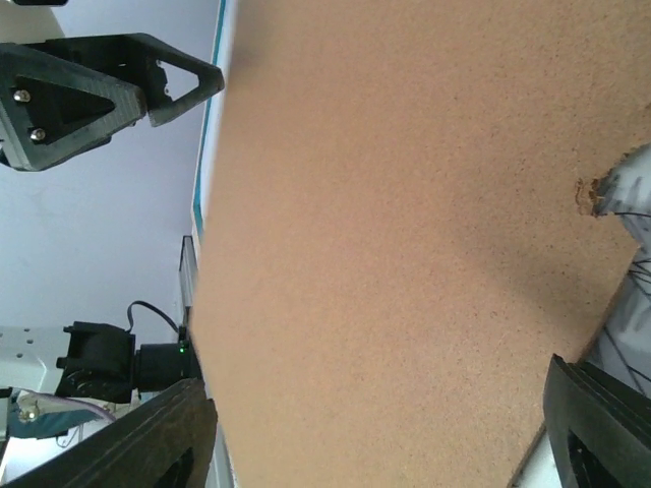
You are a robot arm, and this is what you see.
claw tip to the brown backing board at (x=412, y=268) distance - 6.1 centimeters.
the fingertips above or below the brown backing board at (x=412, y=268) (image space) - Below.
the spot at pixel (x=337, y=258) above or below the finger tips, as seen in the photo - Above.
